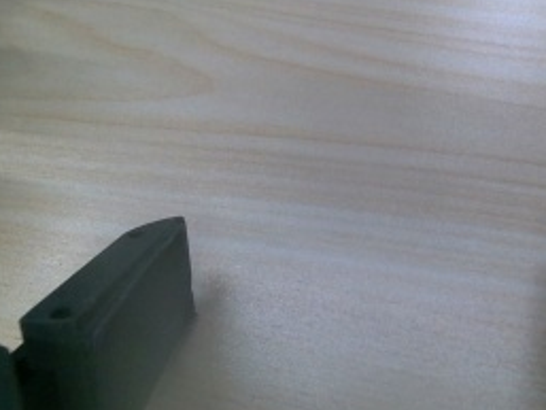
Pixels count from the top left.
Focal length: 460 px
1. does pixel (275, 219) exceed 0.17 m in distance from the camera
No
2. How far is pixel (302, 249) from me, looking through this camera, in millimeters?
Depth: 107 mm.
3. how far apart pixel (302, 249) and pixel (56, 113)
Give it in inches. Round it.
Roughly 3 in.
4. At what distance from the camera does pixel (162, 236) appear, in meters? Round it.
About 0.09 m.
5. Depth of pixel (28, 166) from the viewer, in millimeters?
About 130 mm from the camera.
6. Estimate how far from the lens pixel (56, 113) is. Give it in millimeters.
It's 139 mm away.
